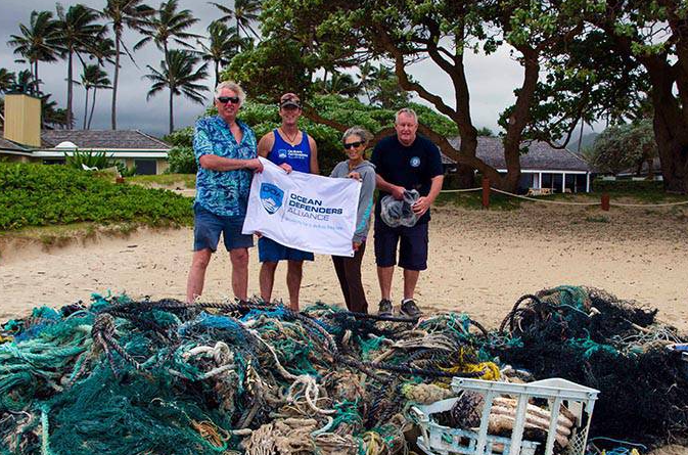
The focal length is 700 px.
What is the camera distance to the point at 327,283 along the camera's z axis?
813 cm

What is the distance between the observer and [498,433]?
317cm

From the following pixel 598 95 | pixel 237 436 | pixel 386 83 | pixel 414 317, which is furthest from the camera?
pixel 386 83

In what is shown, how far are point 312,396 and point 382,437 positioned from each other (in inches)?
16.9

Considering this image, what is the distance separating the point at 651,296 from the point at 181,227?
8.18 metres

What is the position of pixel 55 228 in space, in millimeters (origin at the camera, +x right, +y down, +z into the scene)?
(-4583, 20, 11211)

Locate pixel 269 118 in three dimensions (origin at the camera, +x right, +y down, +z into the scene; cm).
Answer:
(-272, -398, 2574)

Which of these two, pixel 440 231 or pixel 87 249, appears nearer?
pixel 87 249

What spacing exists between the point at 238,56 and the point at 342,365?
49.2 ft

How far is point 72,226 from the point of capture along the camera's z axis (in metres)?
11.5

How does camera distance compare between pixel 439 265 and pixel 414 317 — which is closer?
pixel 414 317

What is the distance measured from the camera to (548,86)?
18702 millimetres

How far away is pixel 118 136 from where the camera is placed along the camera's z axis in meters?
43.7

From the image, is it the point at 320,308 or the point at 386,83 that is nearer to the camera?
the point at 320,308

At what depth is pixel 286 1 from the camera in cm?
1556

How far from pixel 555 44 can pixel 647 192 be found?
16.8ft

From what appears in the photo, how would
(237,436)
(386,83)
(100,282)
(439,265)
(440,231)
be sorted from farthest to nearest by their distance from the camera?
(386,83)
(440,231)
(439,265)
(100,282)
(237,436)

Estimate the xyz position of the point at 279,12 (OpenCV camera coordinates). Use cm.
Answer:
(-141, -471, 1557)

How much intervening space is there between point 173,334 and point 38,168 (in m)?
12.4

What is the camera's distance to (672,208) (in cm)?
1522

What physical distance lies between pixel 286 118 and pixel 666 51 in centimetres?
1201

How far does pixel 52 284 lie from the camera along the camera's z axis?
791 cm

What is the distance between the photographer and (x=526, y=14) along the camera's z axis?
12665 mm
